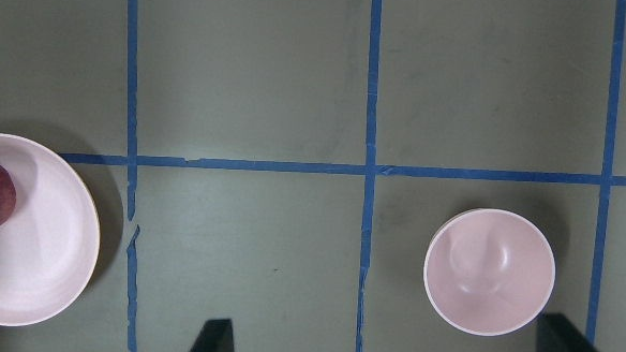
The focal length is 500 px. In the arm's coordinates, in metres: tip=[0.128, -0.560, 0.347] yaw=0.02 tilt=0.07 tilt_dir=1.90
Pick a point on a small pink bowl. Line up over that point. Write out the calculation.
Small pink bowl: at (489, 264)
Where the gripper would land: (368, 192)
Error right in the image ≈ 0.122 m
Error up in the image ≈ -0.077 m
Image right, in the arm's axes = (cos(yaw), sin(yaw)) = (cos(0.02), sin(0.02)) = (1.000, 0.020)
Image up, in the arm's axes = (-sin(yaw), cos(yaw)) = (-0.020, 1.000)
Move = error right × image right + error up × image up = 0.122 × (1.000, 0.020) + (-0.077) × (-0.020, 1.000) = (0.124, -0.075) m
New position = tip + move = (0.128, -0.560) + (0.124, -0.075) = (0.252, -0.635) m
Length of the move = √(0.124² + (-0.075)²) = 0.145 m
Lined up before the move (within 0.02 m)? 0.145 ≥ 0.02, so no
